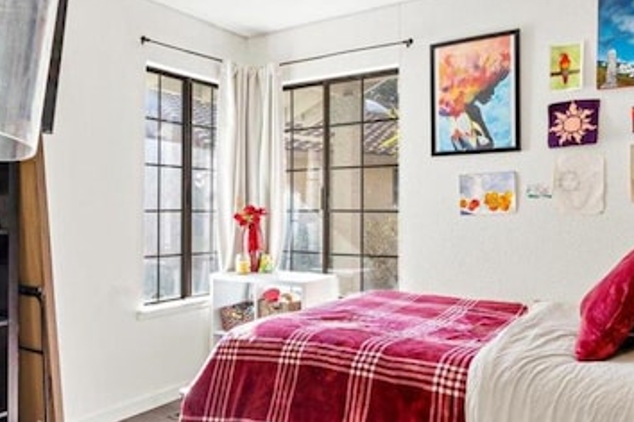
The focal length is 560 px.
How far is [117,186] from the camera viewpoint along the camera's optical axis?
332 centimetres

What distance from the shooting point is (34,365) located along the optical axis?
2.49m

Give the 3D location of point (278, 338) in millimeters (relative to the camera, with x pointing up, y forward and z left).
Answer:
(-488, 2134, 146)

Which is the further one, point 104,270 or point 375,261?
point 375,261

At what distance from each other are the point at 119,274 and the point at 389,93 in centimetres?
211

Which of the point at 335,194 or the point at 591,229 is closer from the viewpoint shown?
the point at 591,229

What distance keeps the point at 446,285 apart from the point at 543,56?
57.6 inches

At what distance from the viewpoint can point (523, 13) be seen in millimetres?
3173

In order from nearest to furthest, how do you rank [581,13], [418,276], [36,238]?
[36,238] < [581,13] < [418,276]

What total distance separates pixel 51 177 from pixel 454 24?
250 cm

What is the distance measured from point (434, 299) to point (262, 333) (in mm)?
1144

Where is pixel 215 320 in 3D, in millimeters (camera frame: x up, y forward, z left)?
(-756, 3843, 693)

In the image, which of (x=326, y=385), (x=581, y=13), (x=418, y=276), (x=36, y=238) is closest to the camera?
(x=326, y=385)

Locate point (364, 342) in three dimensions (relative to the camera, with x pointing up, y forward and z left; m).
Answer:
(-0.47, 2.01, -0.17)

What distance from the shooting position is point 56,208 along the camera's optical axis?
118 inches

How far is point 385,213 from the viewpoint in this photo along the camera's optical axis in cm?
383

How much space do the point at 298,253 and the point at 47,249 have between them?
203 centimetres

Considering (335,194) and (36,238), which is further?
(335,194)

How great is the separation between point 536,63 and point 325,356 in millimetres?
2168

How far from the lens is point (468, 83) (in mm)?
3357

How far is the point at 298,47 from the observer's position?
4.05 metres

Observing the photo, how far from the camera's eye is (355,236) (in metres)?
3.95

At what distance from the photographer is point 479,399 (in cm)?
165
